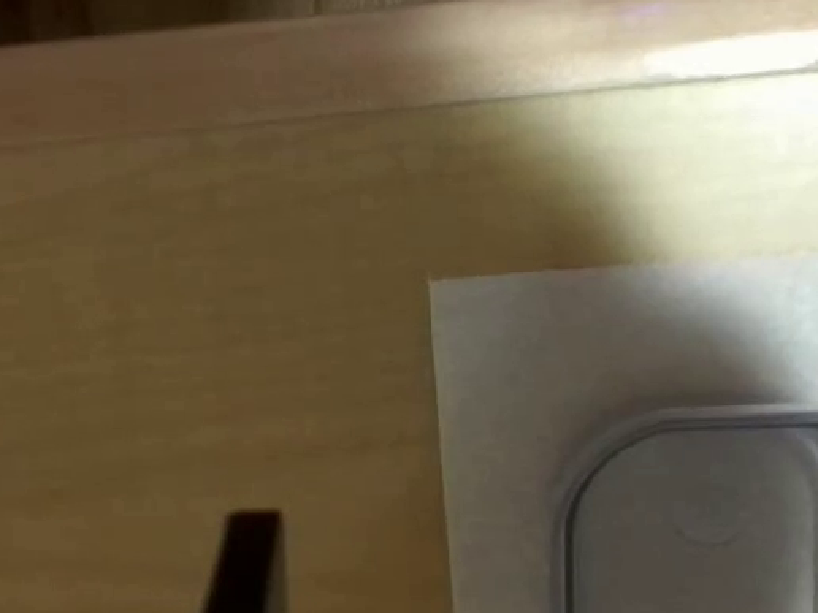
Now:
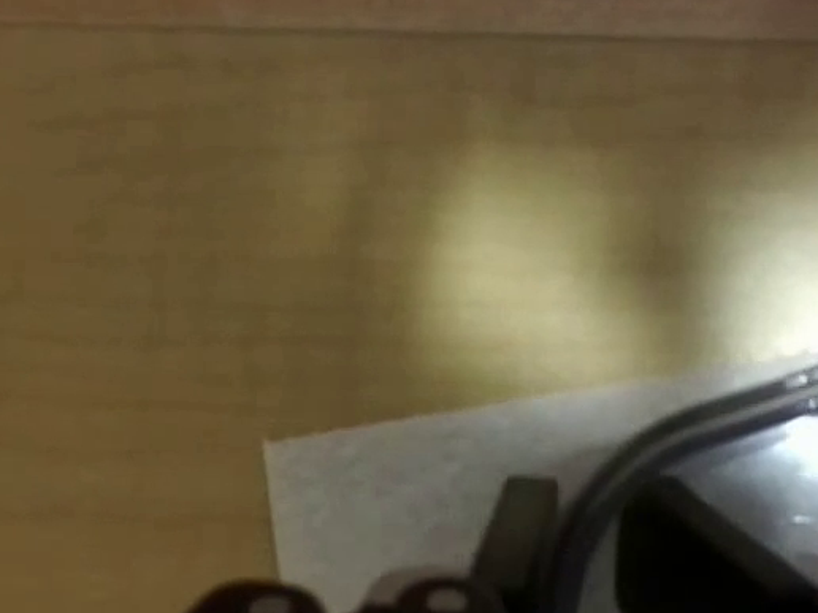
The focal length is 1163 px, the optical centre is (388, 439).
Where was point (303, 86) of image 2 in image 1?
[293, 158]
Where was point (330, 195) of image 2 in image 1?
[324, 231]
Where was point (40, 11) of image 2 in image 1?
[100, 127]
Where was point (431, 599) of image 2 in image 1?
on the gripper
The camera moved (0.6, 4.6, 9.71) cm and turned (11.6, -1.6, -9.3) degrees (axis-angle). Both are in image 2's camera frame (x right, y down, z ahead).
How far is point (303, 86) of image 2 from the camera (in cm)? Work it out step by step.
Same point in image 1: (293, 158)
Lens distortion: small
Without the rotation = (293, 158) rotated by (-11.6, 1.6, 9.3) degrees = (354, 389)
Shift in y = 389 - 86 = 303 px
Pixels from centre = 389 - 439 = -50 px
Depth = (focal length * move down - pixels from centre * move ahead) / shift = (1163 * 4.6 - (-50) * 9.71) / 303 = (5349.8 - (-485.5)) / 303 = 5835.3 / 303 = 19.3 cm
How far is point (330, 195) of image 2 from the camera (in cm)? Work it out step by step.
Same point in image 1: (324, 231)
Lens distortion: small
Without the rotation = (324, 231) rotated by (-11.6, 1.6, 9.3) degrees = (372, 463)
Shift in y = 463 - 195 = 268 px
Pixels from centre = 463 - 439 = 24 px
Depth = (focal length * move down - pixels from centre * move ahead) / shift = (1163 * 4.6 - 24 * 9.71) / 268 = (5349.8 - 233.04) / 268 = 5116.76 / 268 = 19.1 cm
